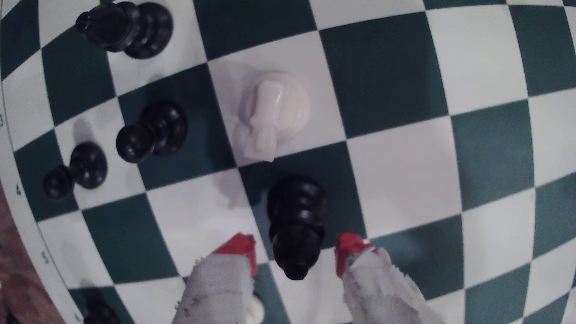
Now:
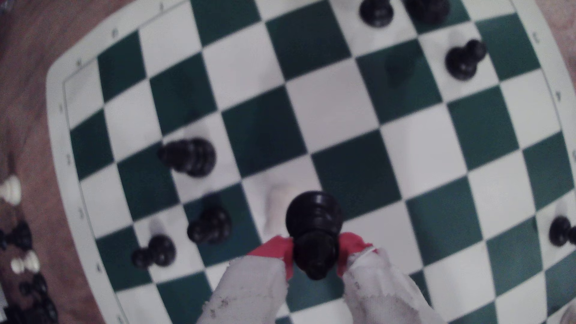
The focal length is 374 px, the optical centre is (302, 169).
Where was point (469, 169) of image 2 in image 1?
[531, 94]
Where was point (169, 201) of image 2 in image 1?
[101, 95]
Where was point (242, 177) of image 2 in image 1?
[209, 58]
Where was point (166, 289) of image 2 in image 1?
[95, 217]
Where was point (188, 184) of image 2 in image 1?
[128, 68]
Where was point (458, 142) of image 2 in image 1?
[522, 53]
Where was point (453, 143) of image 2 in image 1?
[517, 53]
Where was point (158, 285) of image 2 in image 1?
[85, 214]
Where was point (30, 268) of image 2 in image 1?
out of view
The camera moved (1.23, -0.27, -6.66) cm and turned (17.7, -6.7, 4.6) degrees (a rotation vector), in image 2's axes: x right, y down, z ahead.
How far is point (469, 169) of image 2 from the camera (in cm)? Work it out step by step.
In image 1: (531, 94)
Lens distortion: too large to triangulate
Depth by eye ≈ 17.1 cm
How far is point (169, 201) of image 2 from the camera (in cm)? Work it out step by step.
In image 1: (101, 95)
Lens distortion: too large to triangulate
Depth by eye ≈ 18.9 cm
